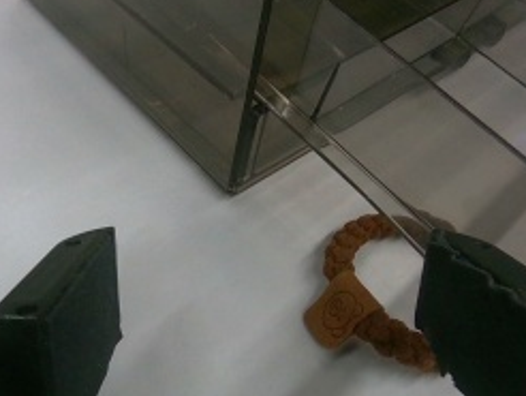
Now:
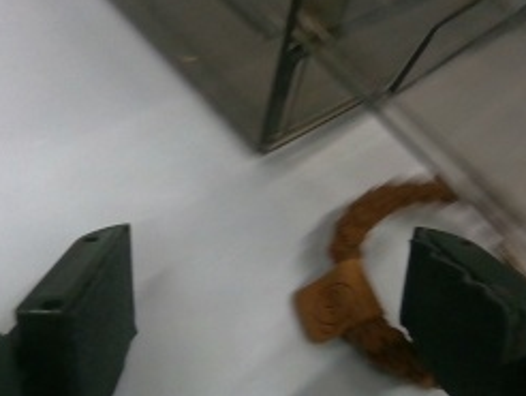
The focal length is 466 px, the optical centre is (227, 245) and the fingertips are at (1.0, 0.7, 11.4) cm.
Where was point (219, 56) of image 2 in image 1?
[187, 107]
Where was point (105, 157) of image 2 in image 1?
[87, 202]
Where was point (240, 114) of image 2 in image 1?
[209, 160]
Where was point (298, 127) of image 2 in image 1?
[261, 171]
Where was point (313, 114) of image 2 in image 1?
[273, 160]
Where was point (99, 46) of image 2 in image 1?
[77, 101]
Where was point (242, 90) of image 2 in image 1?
[210, 139]
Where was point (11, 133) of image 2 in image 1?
out of view
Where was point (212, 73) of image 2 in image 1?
[183, 124]
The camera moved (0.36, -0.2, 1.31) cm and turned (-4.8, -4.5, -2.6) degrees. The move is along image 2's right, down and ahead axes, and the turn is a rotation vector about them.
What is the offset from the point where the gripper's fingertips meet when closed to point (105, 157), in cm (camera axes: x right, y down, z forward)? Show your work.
In image 1: (87, 202)
Lens distortion: small
With the camera's turn undone = (87, 202) rotated by (4.8, 4.5, 2.6) degrees = (128, 158)
Parallax in x = 128 - 105 = 23 px
Pixels from centre = 128 - 227 = -99 px
Depth = (focal length × move right - pixels from centre × move ahead) / parallax = (466 × 0.36 - (-99) × 1.31) / 23 = (167.76 - (-129.69)) / 23 = 297.45 / 23 = 12.9 cm
Right of the camera = (x - centre x) × depth / focal length = (105 - 227) × 12.9 / 466 = -3.4 cm
Down from the camera = (y - centre y) × depth / focal length = (157 - 245) × 12.9 / 466 = -2.4 cm
Offset = (right, down, depth) - fingertips = (-3.4, -2.4, 12.9) - (1.0, 0.7, 11.4) = (-4.4, -3.1, 1.5) cm
If I closed now, would that point be between the fingertips? no
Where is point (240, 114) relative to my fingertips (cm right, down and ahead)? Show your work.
In image 1: (209, 160)
Lens distortion: small, but there's too little parallax to triangulate reliably
Depth ≈ 12.5 cm
Right of the camera = (x - centre x) × depth / focal length = (240 - 227) × 12.5 / 466 = 0.3 cm
Down from the camera = (y - centre y) × depth / focal length = (114 - 245) × 12.5 / 466 = -3.5 cm
Offset = (right, down, depth) - fingertips = (0.3, -3.5, 12.5) - (1.0, 0.7, 11.4) = (-0.7, -4.2, 1.1) cm
If I closed now, would that point be between the fingertips? no
